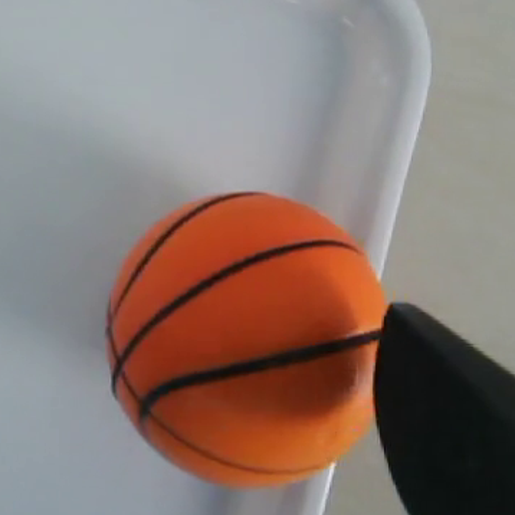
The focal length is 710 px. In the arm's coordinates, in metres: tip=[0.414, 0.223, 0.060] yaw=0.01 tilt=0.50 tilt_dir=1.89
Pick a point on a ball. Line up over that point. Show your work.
Ball: at (248, 338)
Where the gripper would land: (173, 357)
Error right in the picture ≈ 0.013 m
Error up in the picture ≈ 0.004 m
Picture right, in the arm's axes = (cos(yaw), sin(yaw)) = (cos(0.01), sin(0.01)) = (1.000, 0.010)
Picture up, in the arm's axes = (-sin(yaw), cos(yaw)) = (-0.010, 1.000)
Move = error right × picture right + error up × picture up = 0.013 × (1.000, 0.010) + 0.004 × (-0.010, 1.000) = (0.013, 0.004) m
Target = tip + move = (0.414, 0.223) + (0.013, 0.004) = (0.427, 0.227) m
Distance to move = √(0.013² + 0.004²) = 0.014 m
Lined up already (within 0.02 m)? 0.014 < 0.02, so yes
